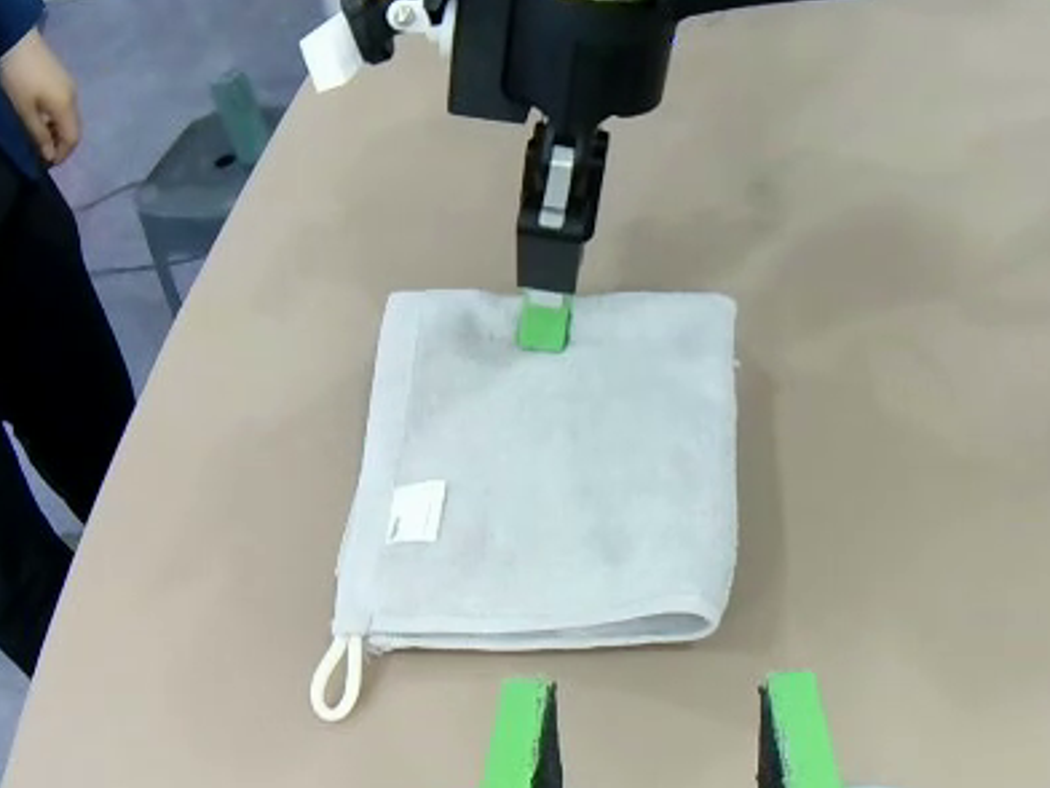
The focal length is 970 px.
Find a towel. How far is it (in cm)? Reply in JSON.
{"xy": [545, 505], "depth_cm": 42.3}
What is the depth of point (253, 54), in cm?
230.1
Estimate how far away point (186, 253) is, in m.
1.39
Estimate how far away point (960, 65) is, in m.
0.63
